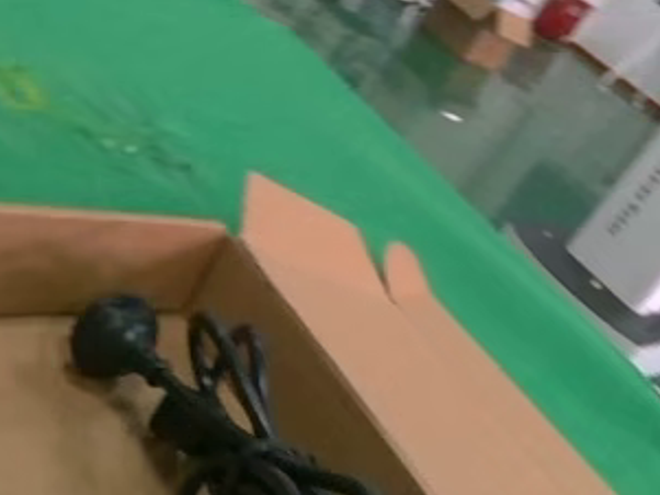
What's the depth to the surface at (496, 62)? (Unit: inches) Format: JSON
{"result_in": 219.6}
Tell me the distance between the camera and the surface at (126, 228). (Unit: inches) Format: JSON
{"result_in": 14.5}
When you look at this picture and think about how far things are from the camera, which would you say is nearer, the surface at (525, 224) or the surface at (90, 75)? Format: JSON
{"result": "surface at (90, 75)"}
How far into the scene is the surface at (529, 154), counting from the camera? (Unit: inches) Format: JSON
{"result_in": 168.8}
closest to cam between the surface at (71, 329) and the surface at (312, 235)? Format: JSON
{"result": "surface at (71, 329)"}
